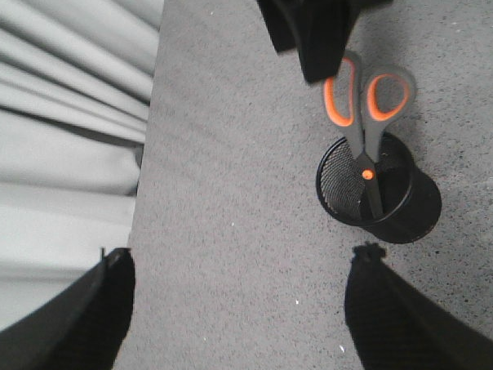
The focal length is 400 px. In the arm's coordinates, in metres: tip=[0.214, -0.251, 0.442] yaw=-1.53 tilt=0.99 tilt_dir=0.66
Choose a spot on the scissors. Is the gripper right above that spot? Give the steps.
Scissors: at (361, 127)
Going straight down, the gripper lands at: (484, 319)
Offset right in the picture ~ -0.045 m
Offset up in the picture ~ 0.153 m
Picture right, in the arm's axes = (cos(yaw), sin(yaw)) = (cos(-1.53), sin(-1.53)) = (0.041, -0.999)
Picture up, in the arm's axes = (-sin(yaw), cos(yaw)) = (0.999, 0.041)
Move = offset right * picture right + offset up * picture up = -0.045 * (0.041, -0.999) + 0.153 * (0.999, 0.041) = (0.151, 0.051) m
Goal = tip + move = (0.214, -0.251) + (0.151, 0.051) = (0.365, -0.200) m
Distance to move = sqrt(0.151**2 + 0.051**2) = 0.159 m
Lined up (within 0.02 m)? 0.159 >= 0.02, so no
